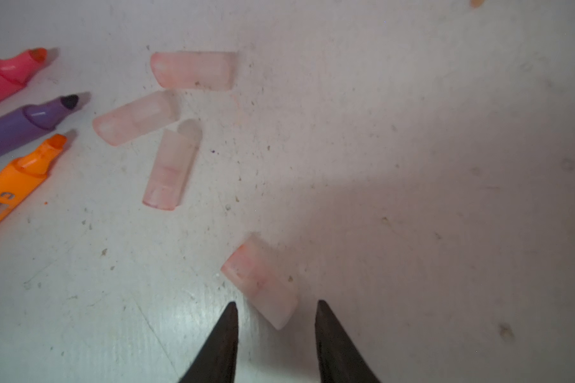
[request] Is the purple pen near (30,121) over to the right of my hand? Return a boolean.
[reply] false
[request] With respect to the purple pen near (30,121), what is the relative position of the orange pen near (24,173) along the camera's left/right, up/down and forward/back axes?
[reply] 0.1 inches to the left, 1.0 inches down, 0.0 inches back
